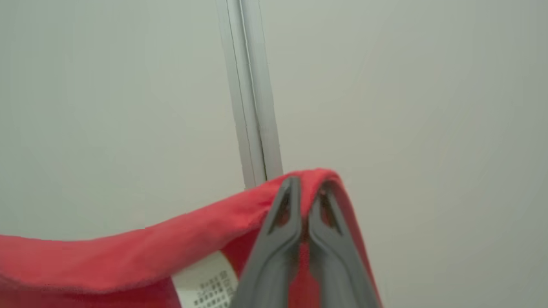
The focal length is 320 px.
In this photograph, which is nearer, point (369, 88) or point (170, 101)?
point (369, 88)

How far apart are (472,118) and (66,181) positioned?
760 mm

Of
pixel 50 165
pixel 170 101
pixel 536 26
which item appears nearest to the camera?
pixel 536 26

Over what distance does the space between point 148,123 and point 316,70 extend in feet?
1.060

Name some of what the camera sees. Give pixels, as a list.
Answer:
- white label (207,295)
- red jersey (90,302)

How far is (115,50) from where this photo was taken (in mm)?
630

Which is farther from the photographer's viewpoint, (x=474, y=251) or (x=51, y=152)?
(x=51, y=152)

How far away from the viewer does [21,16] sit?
2.254 feet

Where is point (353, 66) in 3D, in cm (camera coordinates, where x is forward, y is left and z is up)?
(52.1, -13.2, 14.5)

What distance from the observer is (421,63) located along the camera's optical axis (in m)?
0.490

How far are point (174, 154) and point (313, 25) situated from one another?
337mm

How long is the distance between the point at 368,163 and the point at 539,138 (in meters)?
0.264

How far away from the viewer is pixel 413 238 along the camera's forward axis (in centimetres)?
49.2

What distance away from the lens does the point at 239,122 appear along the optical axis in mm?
574

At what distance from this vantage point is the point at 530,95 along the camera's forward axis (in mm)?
442

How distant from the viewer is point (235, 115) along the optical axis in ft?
1.877

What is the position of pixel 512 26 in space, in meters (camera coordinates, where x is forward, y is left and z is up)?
(0.450, -0.365, 0.199)

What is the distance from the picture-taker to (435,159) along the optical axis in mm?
483
